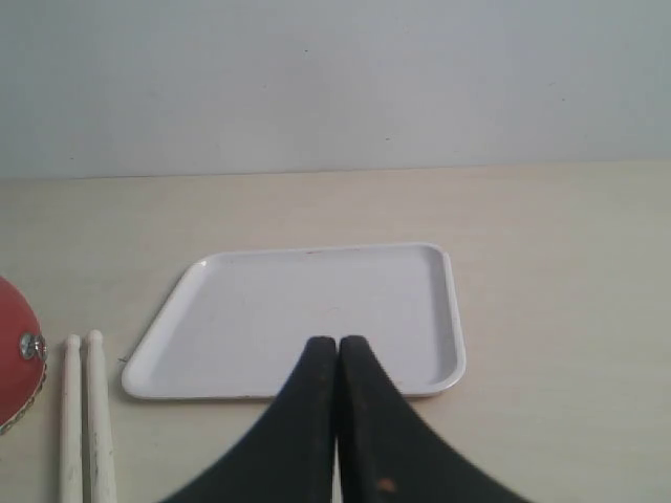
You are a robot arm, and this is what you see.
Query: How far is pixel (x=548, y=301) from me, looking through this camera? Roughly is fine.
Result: about 43 centimetres
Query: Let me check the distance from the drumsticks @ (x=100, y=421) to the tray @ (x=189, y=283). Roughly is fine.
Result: about 16 centimetres
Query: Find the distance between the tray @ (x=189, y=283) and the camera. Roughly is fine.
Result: about 51 centimetres
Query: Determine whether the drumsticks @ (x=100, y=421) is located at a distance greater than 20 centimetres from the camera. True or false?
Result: true
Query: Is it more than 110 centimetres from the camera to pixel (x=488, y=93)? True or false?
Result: false
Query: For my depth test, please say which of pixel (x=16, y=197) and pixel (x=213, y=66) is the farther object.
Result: pixel (x=16, y=197)
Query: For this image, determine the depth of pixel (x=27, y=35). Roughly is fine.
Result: about 72 centimetres
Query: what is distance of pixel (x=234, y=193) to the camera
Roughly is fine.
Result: about 70 centimetres
